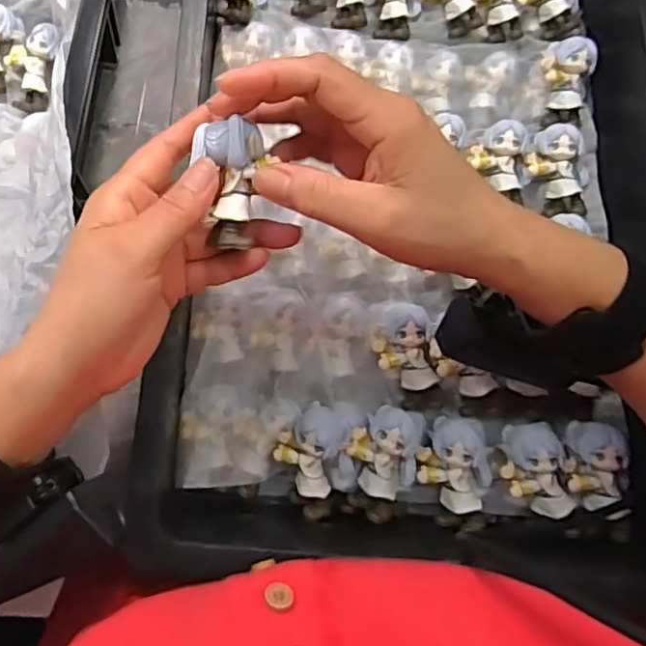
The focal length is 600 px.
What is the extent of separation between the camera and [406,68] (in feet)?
1.379

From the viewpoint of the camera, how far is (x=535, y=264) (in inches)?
10.87

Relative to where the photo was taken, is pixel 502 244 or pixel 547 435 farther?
pixel 547 435

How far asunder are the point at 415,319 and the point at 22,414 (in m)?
0.231

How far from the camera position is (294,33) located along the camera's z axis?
1.339 feet

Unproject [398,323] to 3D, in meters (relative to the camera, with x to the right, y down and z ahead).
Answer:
(0.042, -0.004, 0.379)

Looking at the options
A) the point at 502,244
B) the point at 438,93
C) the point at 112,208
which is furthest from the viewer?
the point at 438,93

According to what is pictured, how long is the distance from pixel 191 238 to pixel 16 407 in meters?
0.105

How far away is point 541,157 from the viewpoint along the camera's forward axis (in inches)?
16.56

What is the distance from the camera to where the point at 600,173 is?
0.428 metres

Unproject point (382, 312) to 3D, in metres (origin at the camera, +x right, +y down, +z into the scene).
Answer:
(0.035, -0.011, 0.400)

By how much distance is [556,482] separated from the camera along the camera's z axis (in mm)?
390

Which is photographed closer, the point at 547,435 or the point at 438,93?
the point at 547,435

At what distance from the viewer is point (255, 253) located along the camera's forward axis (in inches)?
10.98

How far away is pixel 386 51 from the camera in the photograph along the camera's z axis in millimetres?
421

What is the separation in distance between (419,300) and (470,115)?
0.144 m

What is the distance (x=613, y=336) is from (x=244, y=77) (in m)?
0.204

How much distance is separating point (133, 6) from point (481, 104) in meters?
0.274

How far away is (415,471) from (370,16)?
1.028ft

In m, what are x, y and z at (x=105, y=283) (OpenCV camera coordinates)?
(-0.086, -0.016, 0.226)

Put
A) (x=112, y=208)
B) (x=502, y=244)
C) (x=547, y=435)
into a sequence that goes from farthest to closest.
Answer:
(x=547, y=435)
(x=502, y=244)
(x=112, y=208)

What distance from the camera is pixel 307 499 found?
14.80 inches

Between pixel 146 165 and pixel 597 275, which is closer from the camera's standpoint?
pixel 146 165
